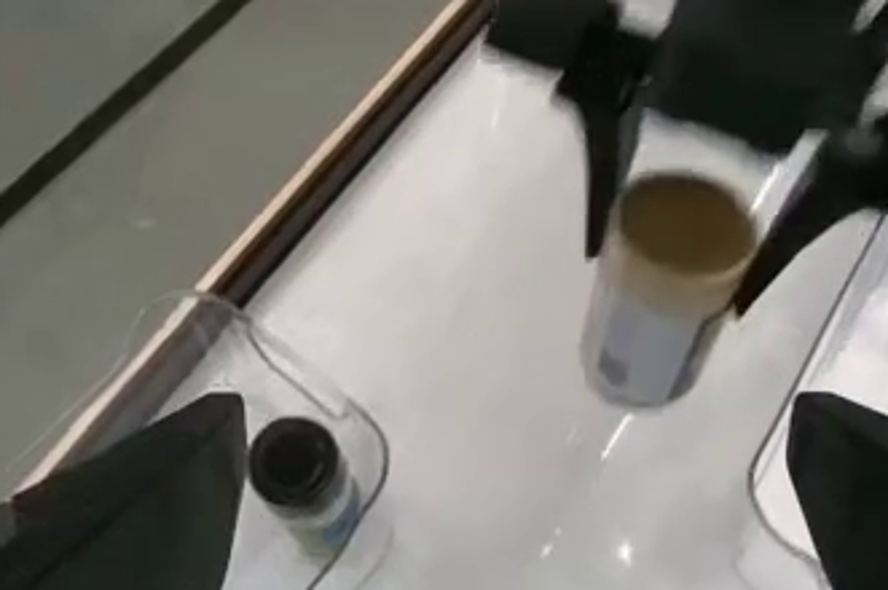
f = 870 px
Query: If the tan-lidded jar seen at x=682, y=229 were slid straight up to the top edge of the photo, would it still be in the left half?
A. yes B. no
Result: B.
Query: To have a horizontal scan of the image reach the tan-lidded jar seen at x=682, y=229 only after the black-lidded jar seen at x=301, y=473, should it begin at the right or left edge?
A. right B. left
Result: B.
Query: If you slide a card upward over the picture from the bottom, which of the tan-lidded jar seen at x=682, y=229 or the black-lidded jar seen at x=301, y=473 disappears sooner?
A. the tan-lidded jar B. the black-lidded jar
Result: B.
